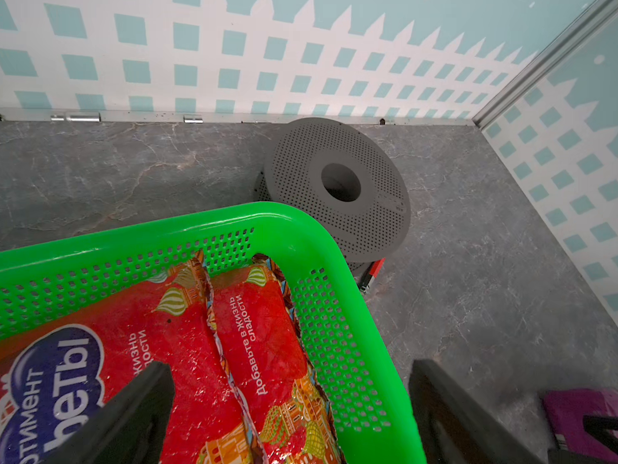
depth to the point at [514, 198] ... 60.1 centimetres
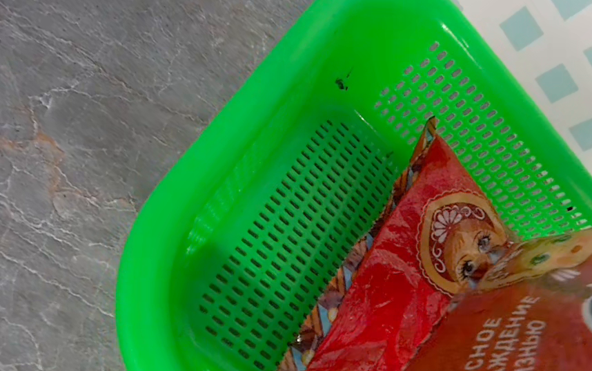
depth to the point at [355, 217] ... 33.6 centimetres
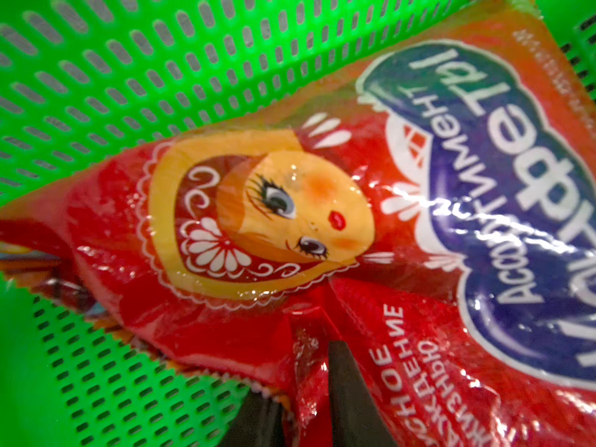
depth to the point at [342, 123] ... 8.1 centimetres
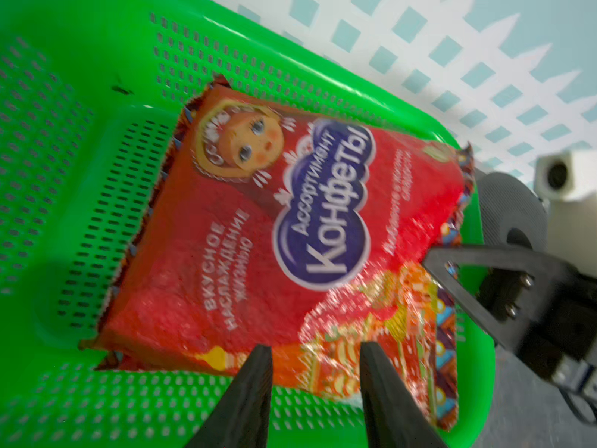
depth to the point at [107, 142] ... 22.9 centimetres
